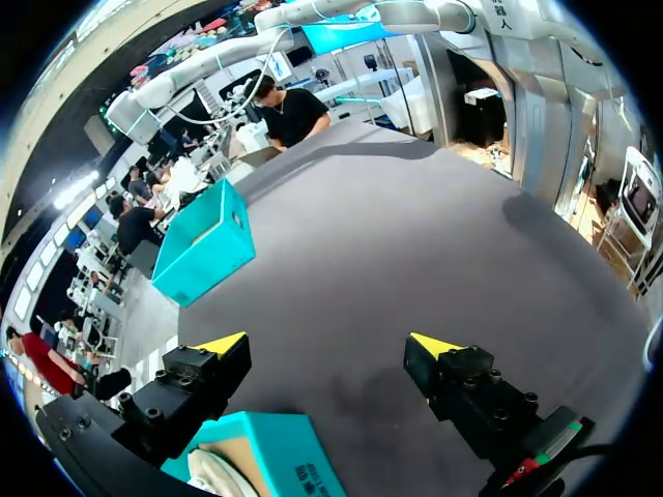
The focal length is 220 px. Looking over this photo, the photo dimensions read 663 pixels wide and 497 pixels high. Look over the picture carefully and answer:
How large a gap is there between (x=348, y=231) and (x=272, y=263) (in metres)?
0.197

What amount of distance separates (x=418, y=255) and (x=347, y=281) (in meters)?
0.141

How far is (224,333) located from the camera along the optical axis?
439 millimetres

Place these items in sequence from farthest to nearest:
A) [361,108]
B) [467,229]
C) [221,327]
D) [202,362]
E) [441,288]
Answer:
1. [361,108]
2. [221,327]
3. [467,229]
4. [441,288]
5. [202,362]

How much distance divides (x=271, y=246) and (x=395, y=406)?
463 millimetres

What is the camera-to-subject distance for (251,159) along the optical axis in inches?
49.04

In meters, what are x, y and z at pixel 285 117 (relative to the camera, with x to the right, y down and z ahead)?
(-0.325, -1.010, 1.377)

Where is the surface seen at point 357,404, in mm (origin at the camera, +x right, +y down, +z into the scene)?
(42, 219, 263)

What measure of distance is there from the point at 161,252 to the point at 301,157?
670 millimetres

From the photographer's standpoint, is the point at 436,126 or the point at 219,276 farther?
the point at 436,126

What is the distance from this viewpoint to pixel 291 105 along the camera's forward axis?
4.269ft

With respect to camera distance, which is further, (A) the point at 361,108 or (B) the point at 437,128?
(A) the point at 361,108

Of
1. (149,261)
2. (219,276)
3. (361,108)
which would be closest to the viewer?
(219,276)

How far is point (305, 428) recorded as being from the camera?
0.796ft

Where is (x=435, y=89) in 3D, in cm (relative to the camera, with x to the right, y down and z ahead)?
(90.2, -139.3, 130.4)

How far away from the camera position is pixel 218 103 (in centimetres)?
450.7

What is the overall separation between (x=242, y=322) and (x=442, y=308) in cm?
39.9

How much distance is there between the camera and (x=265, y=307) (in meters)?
0.445

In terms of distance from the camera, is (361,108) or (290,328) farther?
(361,108)

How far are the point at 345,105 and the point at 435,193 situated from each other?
16.250 feet

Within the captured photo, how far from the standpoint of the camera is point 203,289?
550 mm

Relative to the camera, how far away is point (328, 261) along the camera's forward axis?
17.93 inches

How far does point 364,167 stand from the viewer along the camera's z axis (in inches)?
24.97
